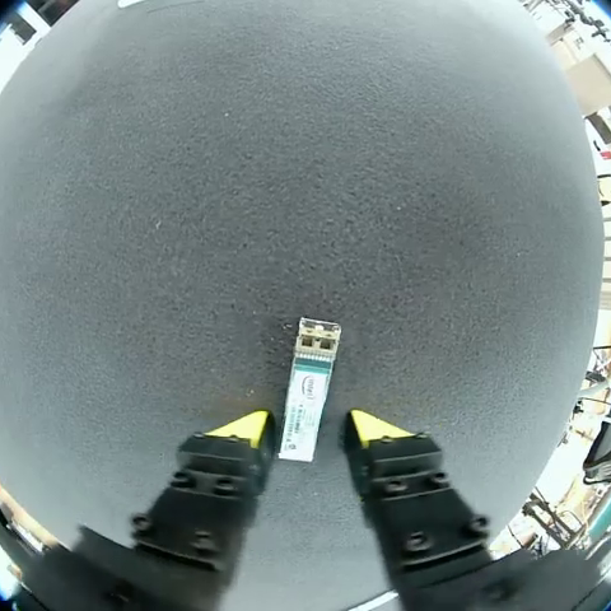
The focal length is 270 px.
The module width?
1.4 cm
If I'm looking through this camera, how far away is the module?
8.8 cm
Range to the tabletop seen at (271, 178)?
9.1 cm
